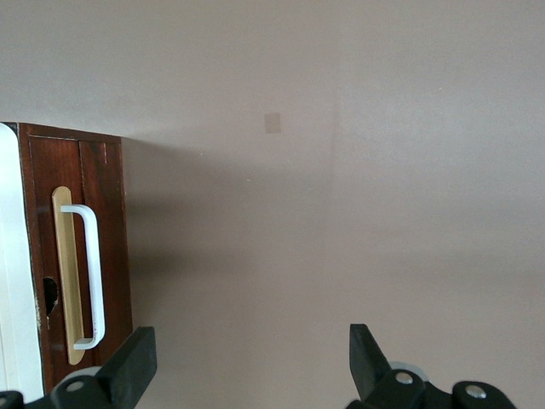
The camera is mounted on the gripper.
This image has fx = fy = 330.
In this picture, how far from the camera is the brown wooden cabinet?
41.6 centimetres
